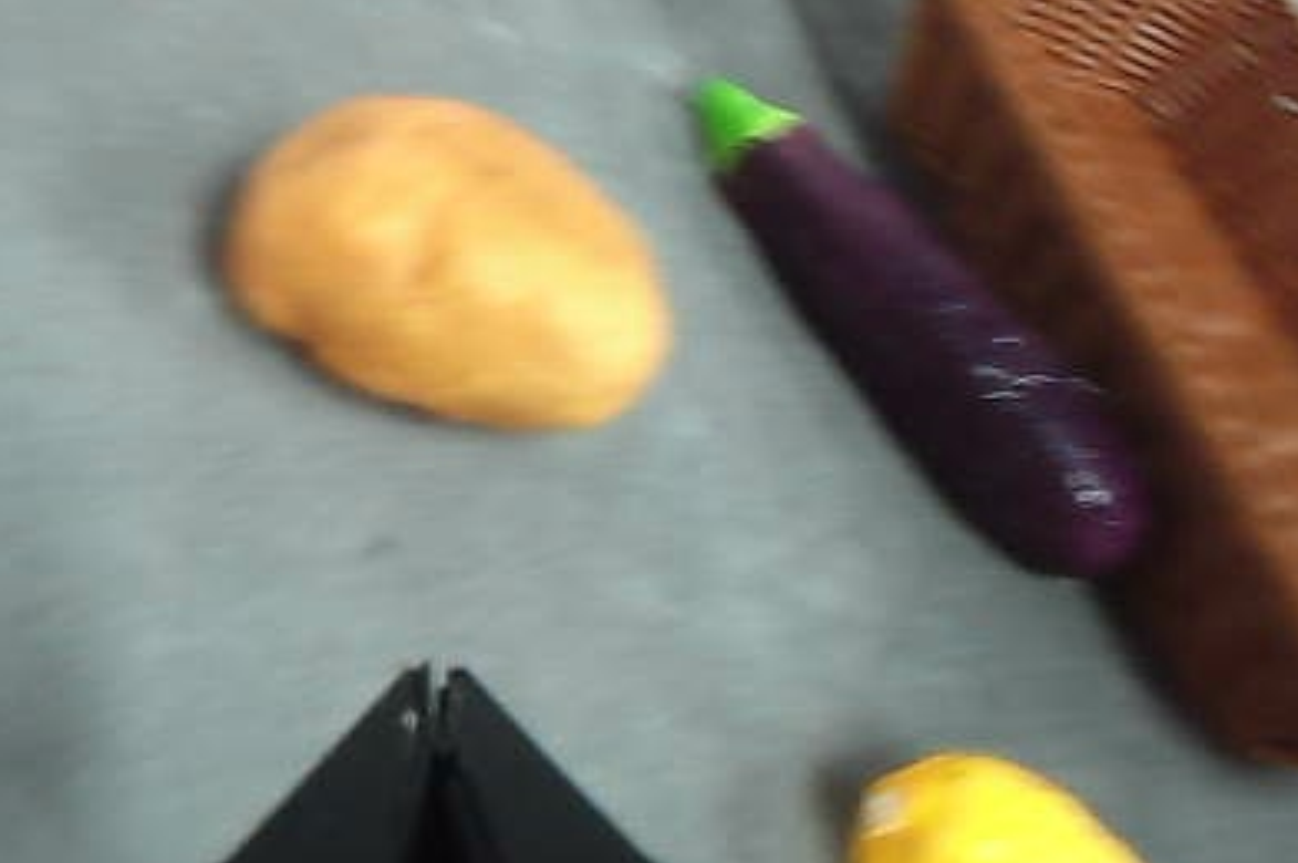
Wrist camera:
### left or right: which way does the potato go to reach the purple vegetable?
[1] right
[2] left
[1] right

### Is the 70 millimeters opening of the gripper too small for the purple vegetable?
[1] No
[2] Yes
[1] No

